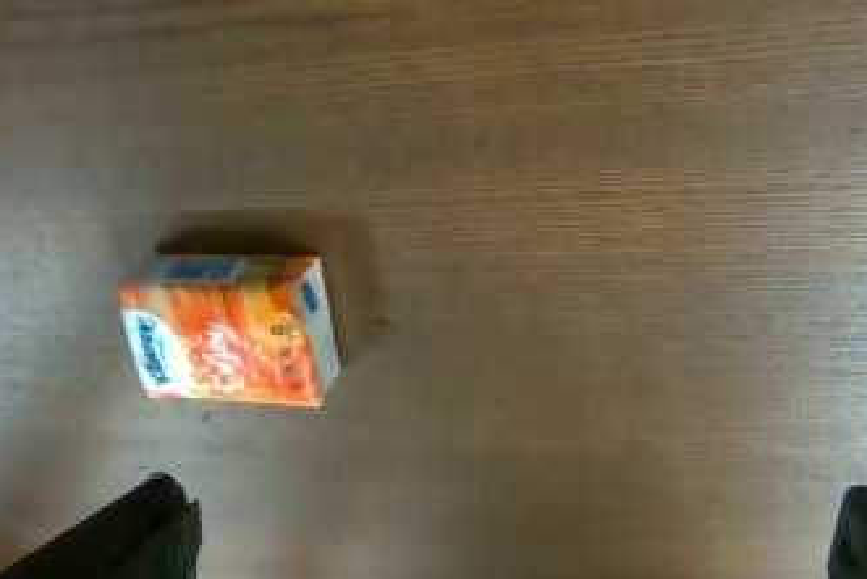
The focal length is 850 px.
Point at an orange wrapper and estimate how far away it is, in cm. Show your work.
Pixel: (229, 313)
Edges: (125, 326), (330, 332)
Apparent size = sqrt((330 - 125)^2 + (332 - 326)^2) = 205 px
True size: about 7.6 cm
Depth = focal length * true size / apparent size = 850 * 7.6 / 205 = 31.5 cm
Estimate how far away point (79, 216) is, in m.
0.33
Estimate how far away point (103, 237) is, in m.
0.34
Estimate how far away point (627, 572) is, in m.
0.36
